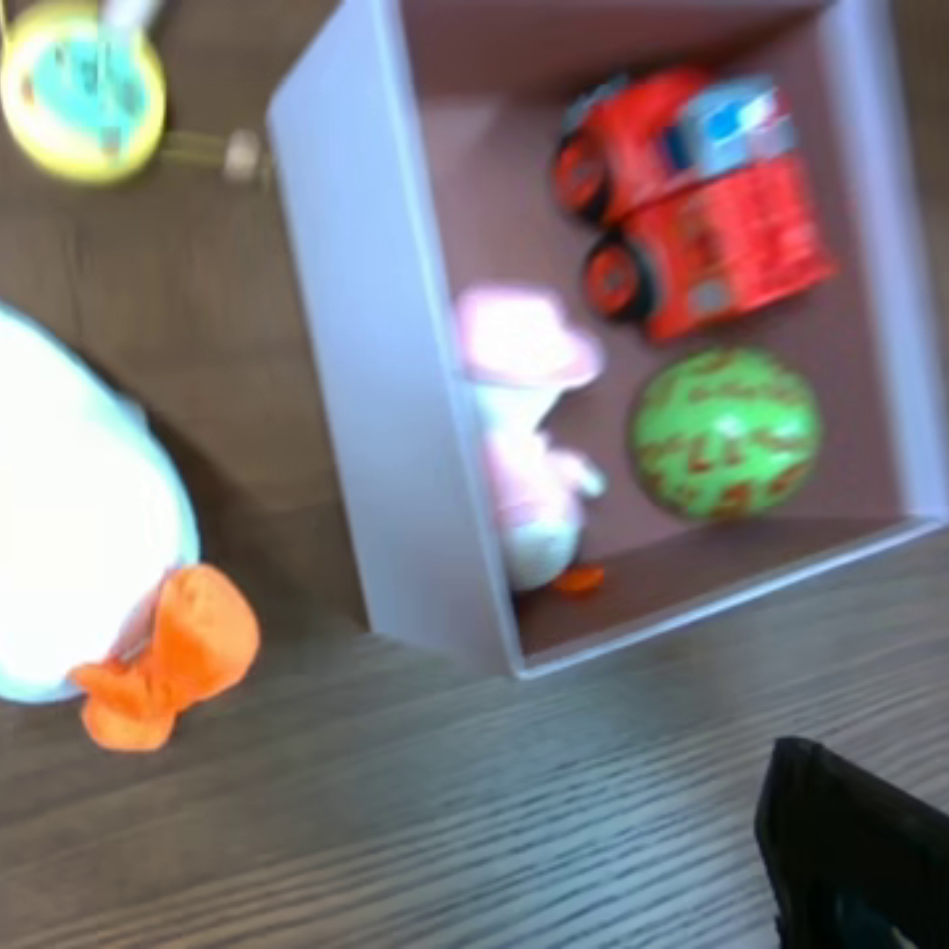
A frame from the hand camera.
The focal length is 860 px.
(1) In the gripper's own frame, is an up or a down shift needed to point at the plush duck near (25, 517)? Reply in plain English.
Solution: In gripper coordinates, the vertical direction toward the plush duck near (25, 517) is down.
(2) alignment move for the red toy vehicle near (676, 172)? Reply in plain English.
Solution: Getting the TCP in line with the red toy vehicle near (676, 172) takes 11.4 centimetres right and 3.6 centimetres up.
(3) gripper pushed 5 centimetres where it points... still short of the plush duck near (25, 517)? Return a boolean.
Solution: true
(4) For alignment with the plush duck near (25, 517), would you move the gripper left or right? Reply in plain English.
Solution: To center on the plush duck near (25, 517), the arm must translate left.
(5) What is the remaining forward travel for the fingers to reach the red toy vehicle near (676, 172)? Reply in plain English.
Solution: In the gripper's forward direction, the gap from the tips to the red toy vehicle near (676, 172) measures 24.8 centimetres.
